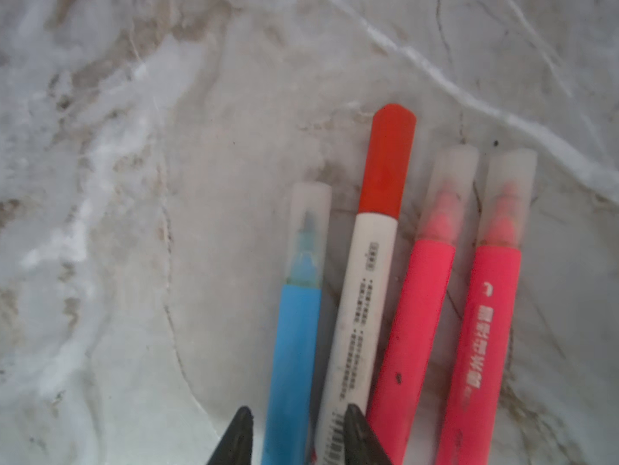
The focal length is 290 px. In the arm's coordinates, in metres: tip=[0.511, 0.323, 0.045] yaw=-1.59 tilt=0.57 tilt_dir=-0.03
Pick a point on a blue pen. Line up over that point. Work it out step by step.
Blue pen: at (288, 413)
Going straight down, the gripper lands at: (294, 414)
Error right in the picture ≈ -0.002 m
Error up in the picture ≈ 0.000 m
Picture right, in the arm's axes = (cos(yaw), sin(yaw)) = (cos(-1.59), sin(-1.59)) = (-0.019, -1.000)
Picture up, in the arm's axes = (-sin(yaw), cos(yaw)) = (1.000, -0.019)
Move = error right × picture right + error up × picture up = -0.002 × (-0.019, -1.000) + 0.000 × (1.000, -0.019) = (0.000, 0.002) m
New position = tip + move = (0.511, 0.323) + (0.000, 0.002) = (0.511, 0.325) m
Length of the move = √(0.000² + 0.002²) = 0.002 m
Lined up before the move (within 0.02 m)? 0.002 < 0.02, so yes
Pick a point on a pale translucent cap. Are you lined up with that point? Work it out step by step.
Pale translucent cap: at (512, 167)
Going straight down, the gripper lands at: (294, 414)
Error right in the picture ≈ 0.085 m
Error up in the picture ≈ 0.083 m
Picture right, in the arm's axes = (cos(yaw), sin(yaw)) = (cos(-1.59), sin(-1.59)) = (-0.019, -1.000)
Picture up, in the arm's axes = (-sin(yaw), cos(yaw)) = (1.000, -0.019)
Move = error right × picture right + error up × picture up = 0.085 × (-0.019, -1.000) + 0.083 × (1.000, -0.019) = (0.081, -0.087) m
New position = tip + move = (0.511, 0.323) + (0.081, -0.087) = (0.592, 0.236) m
Length of the move = √(0.081² + (-0.087)²) = 0.119 m
Lined up (within 0.02 m)? 0.119 ≥ 0.02, so no
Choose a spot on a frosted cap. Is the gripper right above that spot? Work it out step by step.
Frosted cap: at (311, 192)
Going straight down, the gripper lands at: (294, 414)
Error right in the picture ≈ 0.008 m
Error up in the picture ≈ 0.076 m
Picture right, in the arm's axes = (cos(yaw), sin(yaw)) = (cos(-1.59), sin(-1.59)) = (-0.019, -1.000)
Picture up, in the arm's axes = (-sin(yaw), cos(yaw)) = (1.000, -0.019)
Move = error right × picture right + error up × picture up = 0.008 × (-0.019, -1.000) + 0.076 × (1.000, -0.019) = (0.076, -0.009) m
New position = tip + move = (0.511, 0.323) + (0.076, -0.009) = (0.587, 0.314) m
Length of the move = √(0.076² + (-0.009)²) = 0.077 m
Lined up (within 0.02 m)? 0.077 ≥ 0.02, so no
